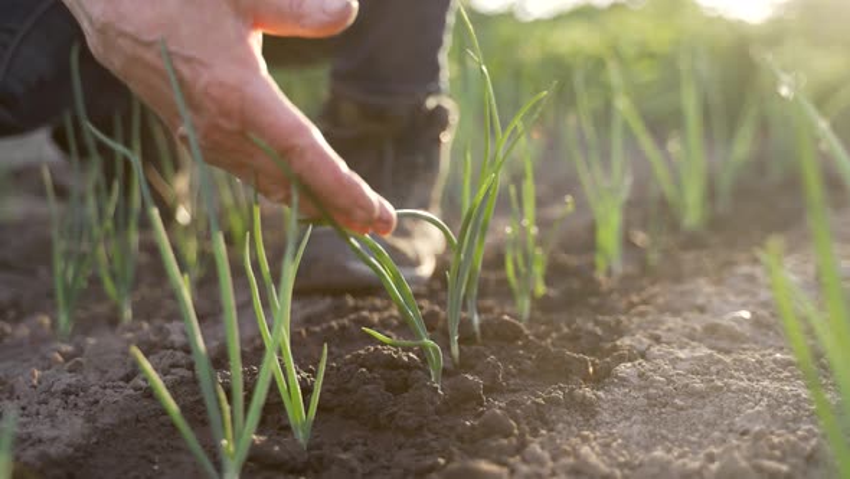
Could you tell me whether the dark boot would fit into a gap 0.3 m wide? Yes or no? Yes
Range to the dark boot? 1.117 m
